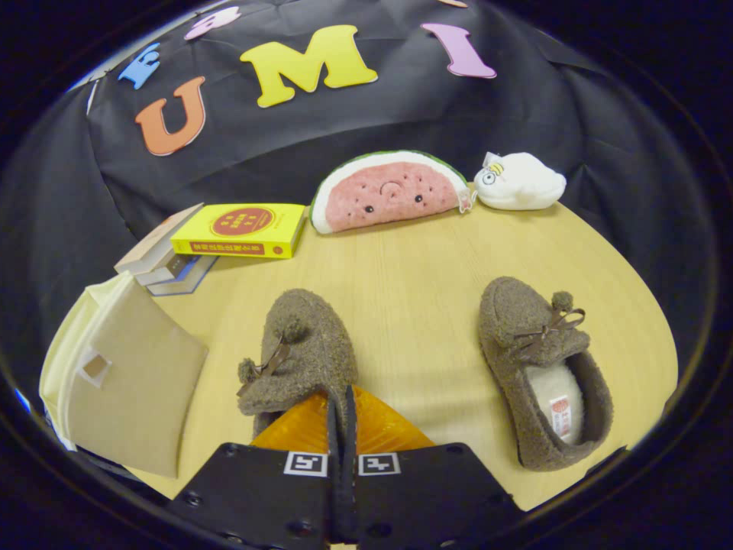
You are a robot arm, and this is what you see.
1. Along the viewing direction, how far away is the yellow book at (241,230)?
42.4 cm.
2. is the camera less than 20 cm away from the round wooden table at (421,260)
No.
3. Of the point at (345,226) and the point at (188,169), which sits deeper in the scene?
The point at (188,169).
